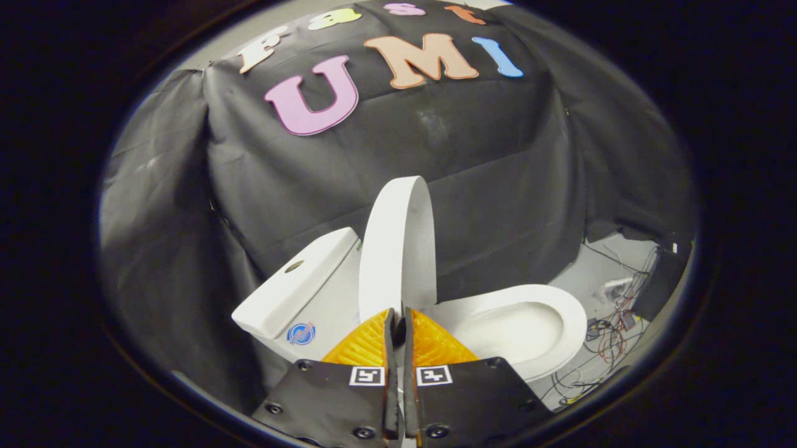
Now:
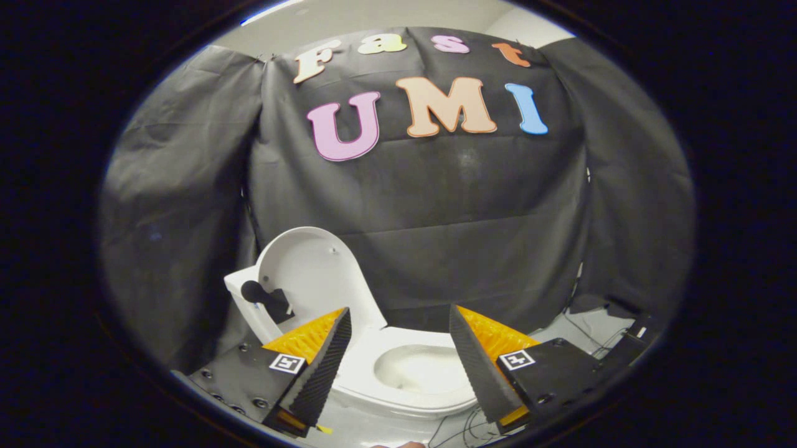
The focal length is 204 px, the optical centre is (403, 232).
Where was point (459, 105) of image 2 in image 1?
[436, 56]
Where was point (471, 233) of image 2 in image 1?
[484, 179]
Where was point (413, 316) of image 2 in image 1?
[448, 283]
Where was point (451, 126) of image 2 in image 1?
[435, 75]
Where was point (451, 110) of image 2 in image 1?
[430, 61]
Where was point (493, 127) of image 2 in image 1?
[475, 72]
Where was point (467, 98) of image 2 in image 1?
[442, 50]
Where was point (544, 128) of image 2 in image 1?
[519, 72]
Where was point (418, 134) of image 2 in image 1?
[404, 85]
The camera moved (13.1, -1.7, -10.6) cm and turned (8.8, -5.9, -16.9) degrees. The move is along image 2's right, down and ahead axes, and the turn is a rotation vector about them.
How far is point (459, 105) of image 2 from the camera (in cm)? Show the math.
Same point in image 1: (436, 56)
Lens distortion: too large to triangulate
Depth by eye: about 59.6 cm
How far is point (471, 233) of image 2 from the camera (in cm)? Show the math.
Same point in image 1: (484, 179)
Lens distortion: too large to triangulate
Depth by eye: about 75.2 cm
